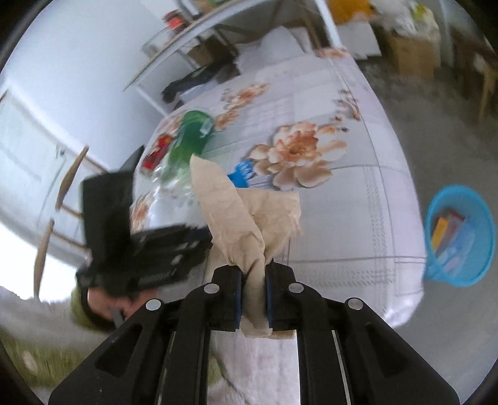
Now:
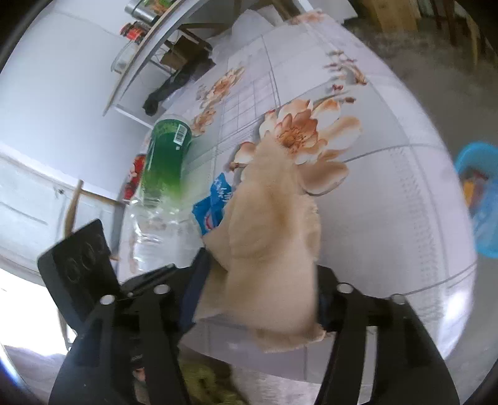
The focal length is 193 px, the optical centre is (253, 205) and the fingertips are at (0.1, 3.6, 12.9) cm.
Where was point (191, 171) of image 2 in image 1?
[210, 157]
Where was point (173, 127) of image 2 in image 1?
[202, 118]
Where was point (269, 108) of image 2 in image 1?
[284, 123]
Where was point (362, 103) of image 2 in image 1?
[352, 133]
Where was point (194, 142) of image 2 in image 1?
[215, 136]
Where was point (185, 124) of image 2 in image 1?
[211, 119]
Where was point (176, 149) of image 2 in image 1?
[200, 137]
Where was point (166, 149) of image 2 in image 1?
[192, 134]
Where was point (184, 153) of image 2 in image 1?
[206, 142]
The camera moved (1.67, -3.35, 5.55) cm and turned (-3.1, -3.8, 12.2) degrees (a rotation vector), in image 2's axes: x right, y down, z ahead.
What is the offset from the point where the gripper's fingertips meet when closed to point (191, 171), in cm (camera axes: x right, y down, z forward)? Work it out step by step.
Same point in image 1: (210, 157)
Lens distortion: small
With the camera's turn undone = (210, 157) rotated by (3.1, 3.8, -12.2) degrees = (212, 155)
Shift in x = 212 − 191 = 21 px
Pixels from centre = 212 − 253 = -41 px
Depth = (focal length × move right − pixels from centre × move ahead) ÷ shift = (193 × 1.67 − (-41) × 5.55) ÷ 21 = (322.31 − (-227.55)) ÷ 21 = 549.86 ÷ 21 = 26.2 cm
Right of the camera ≈ -8.8 cm
Down from the camera ≈ -4.7 cm
Offset = (right, down, depth) − fingertips = (-8.8, -4.7, 26.2) − (0.1, 3.6, 12.9) = (-8.9, -8.3, 13.3) cm
Is that point where the fingertips would close? no
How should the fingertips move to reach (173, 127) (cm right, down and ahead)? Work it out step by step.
Same point in image 1: (202, 118)
Lens distortion: too large to triangulate
Depth by eye ≈ 25.2 cm
Right of the camera ≈ -11.9 cm
Down from the camera ≈ -11.4 cm
Offset = (right, down, depth) − fingertips = (-11.9, -11.4, 25.2) − (0.1, 3.6, 12.9) = (-12.0, -15.0, 12.3) cm
Is that point where the fingertips would close? no
